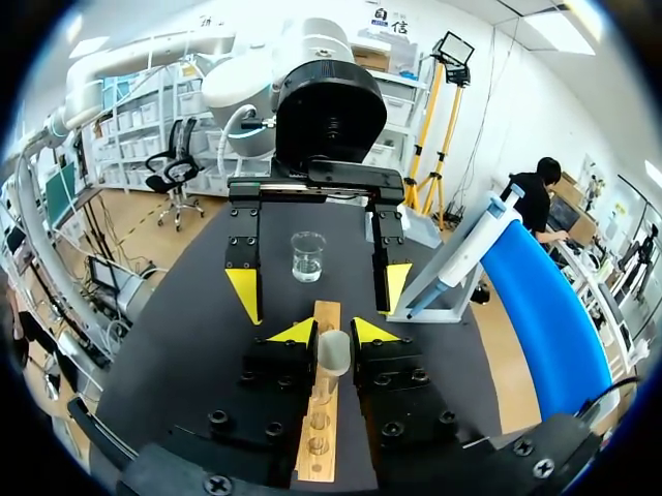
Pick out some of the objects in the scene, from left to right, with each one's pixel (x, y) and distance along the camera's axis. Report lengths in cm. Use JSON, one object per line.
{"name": "black office chair", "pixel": [183, 168], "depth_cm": 151.2}
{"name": "white storage bin", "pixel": [191, 102], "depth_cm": 139.2}
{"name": "white storage bin", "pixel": [199, 143], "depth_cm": 170.5}
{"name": "white storage bin", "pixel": [213, 137], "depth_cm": 163.6}
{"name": "white storage bin", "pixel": [217, 183], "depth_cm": 187.3}
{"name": "cardboard box", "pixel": [367, 58], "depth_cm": 136.2}
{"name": "white storage bin", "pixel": [379, 155], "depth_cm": 166.1}
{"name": "white storage bin", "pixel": [398, 110], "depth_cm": 143.7}
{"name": "yellow tripod", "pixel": [412, 200], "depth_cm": 176.6}
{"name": "yellow tripod", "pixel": [434, 179], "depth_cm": 178.2}

